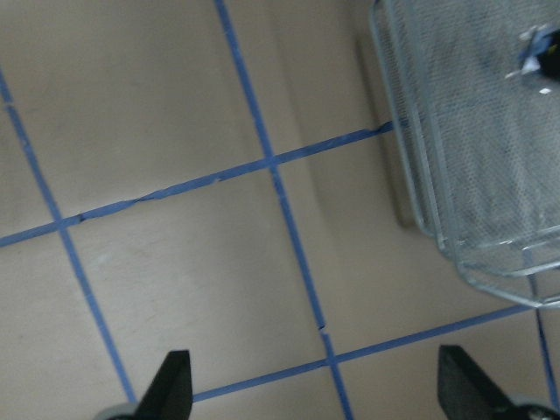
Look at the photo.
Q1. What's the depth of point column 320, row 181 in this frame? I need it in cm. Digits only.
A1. 43.0

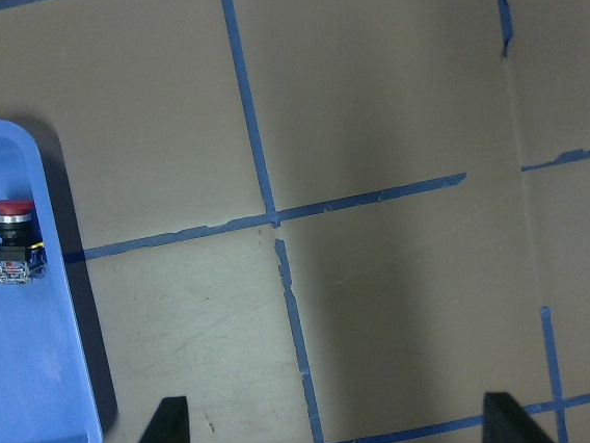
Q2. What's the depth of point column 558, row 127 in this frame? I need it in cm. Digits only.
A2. 44.7

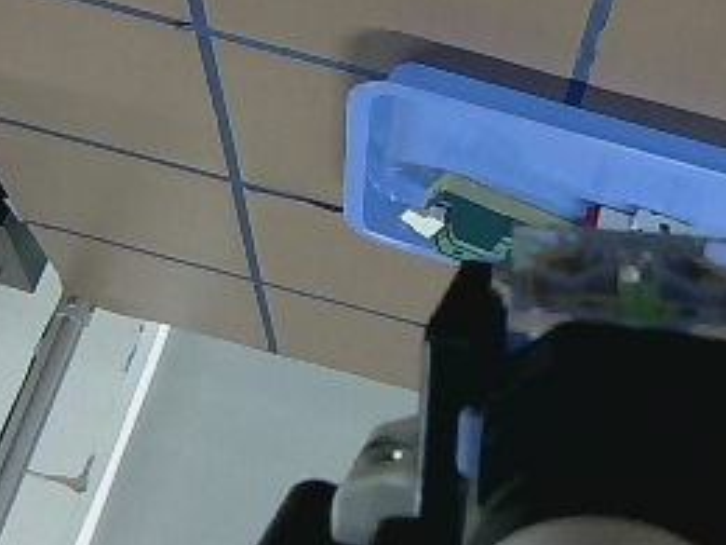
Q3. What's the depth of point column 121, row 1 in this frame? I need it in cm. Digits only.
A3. 81.4

